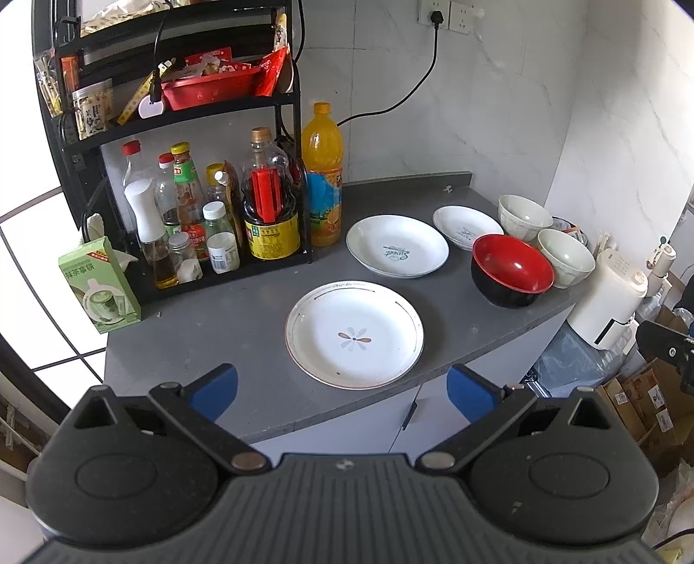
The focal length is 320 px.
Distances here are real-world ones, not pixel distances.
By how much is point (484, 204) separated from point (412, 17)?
0.569 metres

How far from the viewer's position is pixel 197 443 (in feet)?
0.212

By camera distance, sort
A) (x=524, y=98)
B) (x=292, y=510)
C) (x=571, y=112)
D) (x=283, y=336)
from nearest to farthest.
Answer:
(x=292, y=510) → (x=283, y=336) → (x=524, y=98) → (x=571, y=112)

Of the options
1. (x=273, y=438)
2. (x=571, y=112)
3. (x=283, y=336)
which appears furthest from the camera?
(x=571, y=112)

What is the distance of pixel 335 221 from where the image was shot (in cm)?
64.8

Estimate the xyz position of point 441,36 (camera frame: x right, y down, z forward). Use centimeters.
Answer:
(24.6, -63.9, 60.2)

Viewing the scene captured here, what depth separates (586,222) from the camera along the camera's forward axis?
3.452 feet

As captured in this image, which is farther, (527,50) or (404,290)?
(527,50)

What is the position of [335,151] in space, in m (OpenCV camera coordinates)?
(-0.016, -0.250, 0.547)

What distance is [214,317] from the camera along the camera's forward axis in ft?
1.730

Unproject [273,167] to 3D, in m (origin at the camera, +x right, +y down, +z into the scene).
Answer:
(-0.119, -0.208, 0.514)

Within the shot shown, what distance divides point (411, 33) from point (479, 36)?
23.2 cm

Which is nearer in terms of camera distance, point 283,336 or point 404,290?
point 283,336

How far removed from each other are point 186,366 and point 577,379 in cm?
107.2

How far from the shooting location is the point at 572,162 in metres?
1.031

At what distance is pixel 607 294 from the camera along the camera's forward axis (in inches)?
27.78

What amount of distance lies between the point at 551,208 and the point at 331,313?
124.6 cm

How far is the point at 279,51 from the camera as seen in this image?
0.401m

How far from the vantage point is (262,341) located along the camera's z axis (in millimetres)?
497

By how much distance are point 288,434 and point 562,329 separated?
90.8 cm

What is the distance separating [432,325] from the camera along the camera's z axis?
1.751 ft

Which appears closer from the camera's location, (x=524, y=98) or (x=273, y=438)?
(x=273, y=438)

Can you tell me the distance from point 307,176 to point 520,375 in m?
0.790
